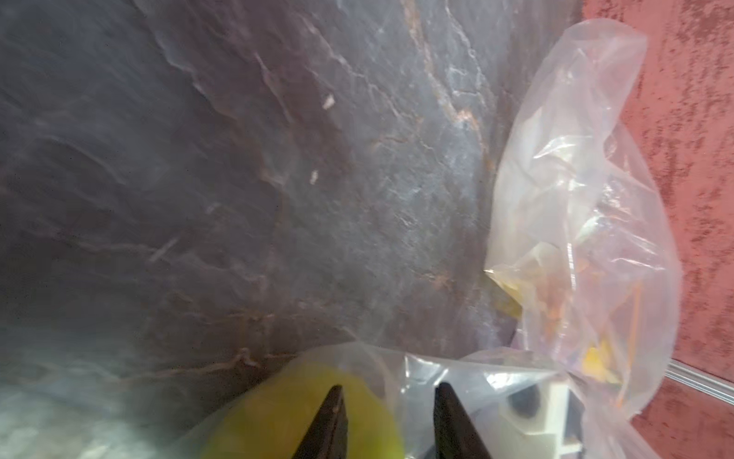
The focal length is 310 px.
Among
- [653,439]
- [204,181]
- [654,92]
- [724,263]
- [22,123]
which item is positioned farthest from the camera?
[653,439]

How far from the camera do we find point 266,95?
0.111m

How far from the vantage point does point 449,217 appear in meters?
0.225

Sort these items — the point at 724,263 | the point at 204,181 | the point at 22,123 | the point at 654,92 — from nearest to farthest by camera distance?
1. the point at 22,123
2. the point at 204,181
3. the point at 654,92
4. the point at 724,263

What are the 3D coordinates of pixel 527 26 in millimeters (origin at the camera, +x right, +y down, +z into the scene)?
(133, -156, 245)

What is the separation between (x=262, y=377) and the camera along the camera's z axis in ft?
0.460

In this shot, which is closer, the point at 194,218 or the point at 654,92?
the point at 194,218

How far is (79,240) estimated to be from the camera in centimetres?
8.7

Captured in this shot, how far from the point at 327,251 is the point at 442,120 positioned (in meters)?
0.106

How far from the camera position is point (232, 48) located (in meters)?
0.101

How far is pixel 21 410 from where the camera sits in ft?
0.287

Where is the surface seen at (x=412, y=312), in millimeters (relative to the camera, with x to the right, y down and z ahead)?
(33, 54, 220)

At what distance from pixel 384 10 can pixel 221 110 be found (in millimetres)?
85

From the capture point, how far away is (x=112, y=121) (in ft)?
0.281

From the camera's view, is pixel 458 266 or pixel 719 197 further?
pixel 719 197

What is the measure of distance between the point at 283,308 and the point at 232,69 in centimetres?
8.7

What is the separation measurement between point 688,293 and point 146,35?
32.32 inches

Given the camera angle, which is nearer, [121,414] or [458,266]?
[121,414]

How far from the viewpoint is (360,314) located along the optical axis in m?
0.178

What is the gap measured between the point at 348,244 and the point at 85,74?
10.6 cm

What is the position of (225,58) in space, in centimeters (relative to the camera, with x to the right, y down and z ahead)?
(-4.3, -4.9, 10.0)

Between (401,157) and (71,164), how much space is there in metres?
0.129

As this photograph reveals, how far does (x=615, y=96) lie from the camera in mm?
278
